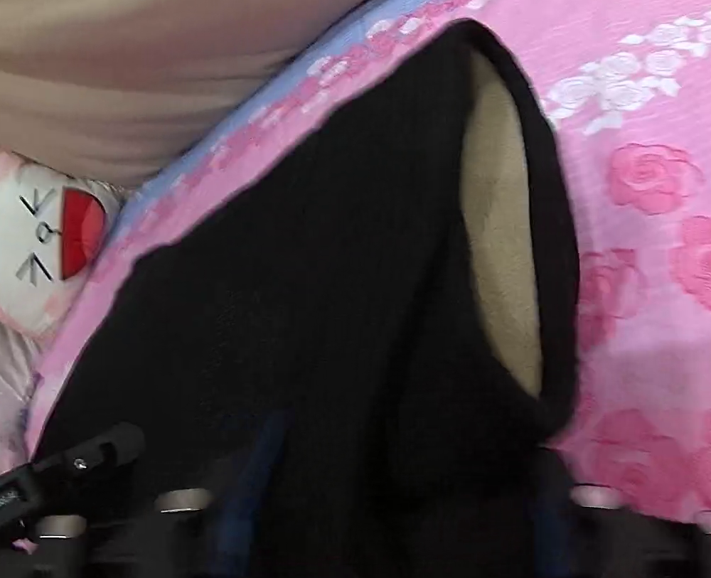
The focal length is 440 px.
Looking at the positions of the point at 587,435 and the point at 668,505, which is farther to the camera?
the point at 587,435

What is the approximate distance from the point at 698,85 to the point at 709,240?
91 mm

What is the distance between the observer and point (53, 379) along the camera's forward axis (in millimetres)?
606

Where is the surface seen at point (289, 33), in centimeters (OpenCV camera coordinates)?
(-9.3, -33.8, 51.1)

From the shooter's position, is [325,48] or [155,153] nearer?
[325,48]

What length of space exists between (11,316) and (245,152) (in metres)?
0.670

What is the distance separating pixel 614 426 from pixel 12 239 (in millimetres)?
967

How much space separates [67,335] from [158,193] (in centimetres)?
30.8

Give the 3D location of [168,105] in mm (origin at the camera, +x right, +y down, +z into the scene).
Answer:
(-298, -289, 610)

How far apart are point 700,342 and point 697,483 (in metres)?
0.041

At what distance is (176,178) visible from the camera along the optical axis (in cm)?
66.6

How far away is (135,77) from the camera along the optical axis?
541 millimetres

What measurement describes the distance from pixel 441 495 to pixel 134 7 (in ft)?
1.911

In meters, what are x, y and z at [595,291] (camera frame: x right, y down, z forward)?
(0.079, 0.000, 0.130)

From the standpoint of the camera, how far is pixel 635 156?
14.4 centimetres

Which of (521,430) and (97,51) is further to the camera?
(97,51)

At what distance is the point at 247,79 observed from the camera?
58.9 cm

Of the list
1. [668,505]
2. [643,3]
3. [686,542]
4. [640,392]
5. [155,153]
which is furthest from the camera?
[155,153]

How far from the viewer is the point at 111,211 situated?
32.49 inches

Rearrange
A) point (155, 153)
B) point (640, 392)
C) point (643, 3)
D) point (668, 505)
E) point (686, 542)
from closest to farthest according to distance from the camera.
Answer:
point (686, 542)
point (668, 505)
point (640, 392)
point (643, 3)
point (155, 153)

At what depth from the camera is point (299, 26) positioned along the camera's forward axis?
1.649 feet

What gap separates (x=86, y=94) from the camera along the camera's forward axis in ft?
1.850

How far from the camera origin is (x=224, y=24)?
1.526ft
